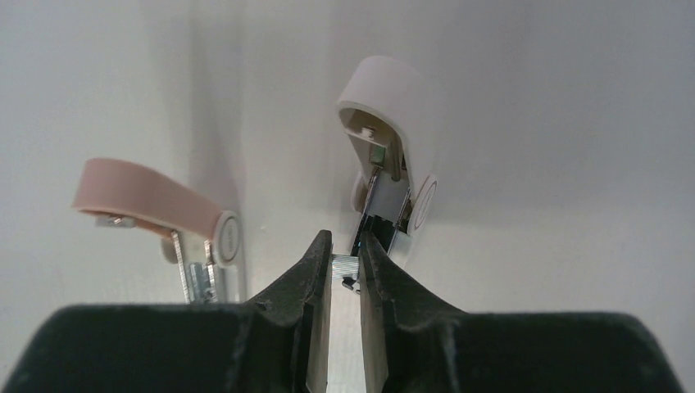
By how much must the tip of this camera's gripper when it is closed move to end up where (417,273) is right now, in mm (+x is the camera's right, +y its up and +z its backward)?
(34, -20, -20)

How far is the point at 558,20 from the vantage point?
13.7 centimetres

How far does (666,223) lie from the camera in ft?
0.501

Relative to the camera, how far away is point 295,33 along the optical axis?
0.147 meters

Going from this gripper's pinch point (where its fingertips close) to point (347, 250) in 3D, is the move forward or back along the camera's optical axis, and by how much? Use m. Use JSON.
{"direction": "forward", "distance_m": 0.020}

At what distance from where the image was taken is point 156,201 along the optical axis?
112 millimetres

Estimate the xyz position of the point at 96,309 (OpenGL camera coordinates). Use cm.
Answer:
(-2.5, -1.1, -3.5)

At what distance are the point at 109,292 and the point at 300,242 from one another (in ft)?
0.368

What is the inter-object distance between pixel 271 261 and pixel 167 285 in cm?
6.0

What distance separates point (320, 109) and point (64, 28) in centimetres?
12.0

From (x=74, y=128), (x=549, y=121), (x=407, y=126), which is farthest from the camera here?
(x=74, y=128)

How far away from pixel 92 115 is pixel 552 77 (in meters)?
0.206

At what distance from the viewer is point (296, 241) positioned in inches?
6.75

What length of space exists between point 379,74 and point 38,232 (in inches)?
7.70

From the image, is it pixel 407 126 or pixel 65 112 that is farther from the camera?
pixel 65 112

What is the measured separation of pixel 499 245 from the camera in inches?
6.39

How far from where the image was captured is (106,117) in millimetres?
164

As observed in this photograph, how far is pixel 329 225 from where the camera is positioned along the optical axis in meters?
0.167

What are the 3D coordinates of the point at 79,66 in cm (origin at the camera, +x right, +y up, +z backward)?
(-12.4, 6.0, -15.9)

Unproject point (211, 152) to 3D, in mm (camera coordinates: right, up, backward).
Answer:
(-65, 21, -164)

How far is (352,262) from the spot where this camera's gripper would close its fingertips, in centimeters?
1.3

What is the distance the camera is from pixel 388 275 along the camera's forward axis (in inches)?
3.73

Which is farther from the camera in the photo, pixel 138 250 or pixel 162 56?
pixel 138 250

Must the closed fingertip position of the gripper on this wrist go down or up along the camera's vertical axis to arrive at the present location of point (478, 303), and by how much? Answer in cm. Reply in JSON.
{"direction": "down", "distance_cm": 3.5}

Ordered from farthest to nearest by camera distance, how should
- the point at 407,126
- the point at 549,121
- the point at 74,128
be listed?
the point at 74,128 > the point at 549,121 > the point at 407,126

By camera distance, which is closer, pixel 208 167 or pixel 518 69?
pixel 518 69

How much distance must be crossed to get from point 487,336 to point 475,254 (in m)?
0.140
